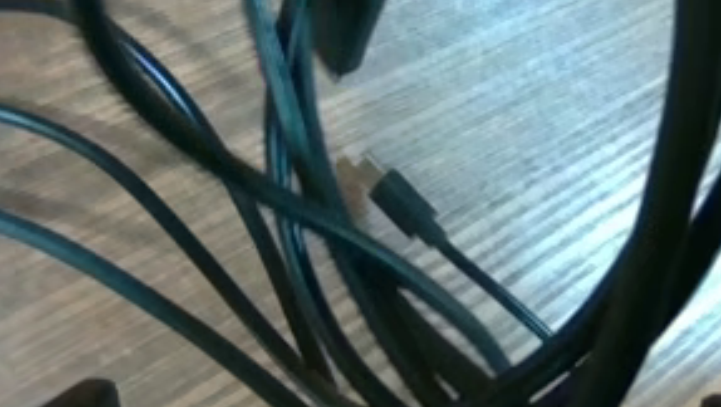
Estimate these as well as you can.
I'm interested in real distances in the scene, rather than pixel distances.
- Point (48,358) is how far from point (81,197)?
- About 0.033m apart.
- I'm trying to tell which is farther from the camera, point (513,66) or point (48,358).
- I think point (513,66).
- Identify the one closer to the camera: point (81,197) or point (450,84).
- Point (81,197) is closer.
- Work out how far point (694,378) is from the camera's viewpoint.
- I'd say 0.267m.
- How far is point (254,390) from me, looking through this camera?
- About 0.194m.
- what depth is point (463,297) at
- About 0.220m from the camera.
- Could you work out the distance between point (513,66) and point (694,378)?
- 0.127m or so.
